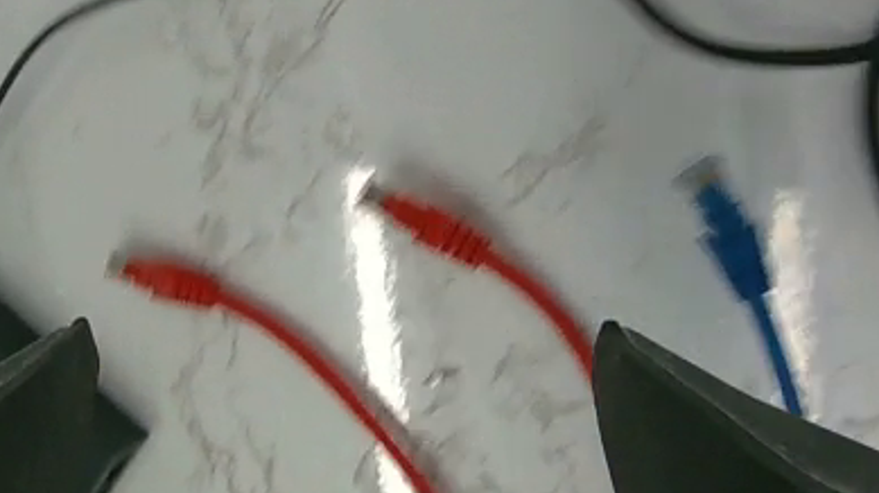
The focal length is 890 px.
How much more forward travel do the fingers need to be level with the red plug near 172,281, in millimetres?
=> 108 mm from the fingertips.
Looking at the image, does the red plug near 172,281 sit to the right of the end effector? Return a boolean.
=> False
